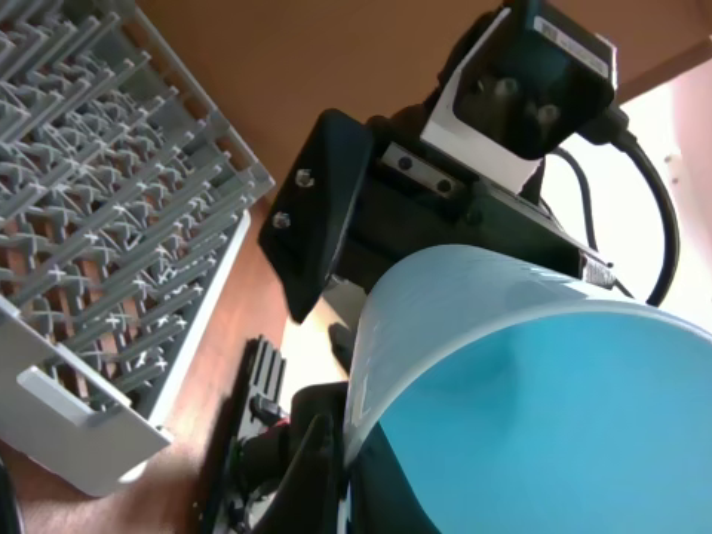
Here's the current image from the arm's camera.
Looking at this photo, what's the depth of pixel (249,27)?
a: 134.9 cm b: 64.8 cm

b

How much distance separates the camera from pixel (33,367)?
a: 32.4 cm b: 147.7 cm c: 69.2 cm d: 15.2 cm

a

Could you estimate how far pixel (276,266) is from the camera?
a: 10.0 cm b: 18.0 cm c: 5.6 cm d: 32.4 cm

b

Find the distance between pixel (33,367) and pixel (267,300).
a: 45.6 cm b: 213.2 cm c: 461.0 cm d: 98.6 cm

a

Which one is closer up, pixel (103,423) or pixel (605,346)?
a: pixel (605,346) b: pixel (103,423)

a

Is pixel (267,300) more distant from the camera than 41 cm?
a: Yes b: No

a

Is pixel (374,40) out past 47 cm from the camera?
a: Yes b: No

a

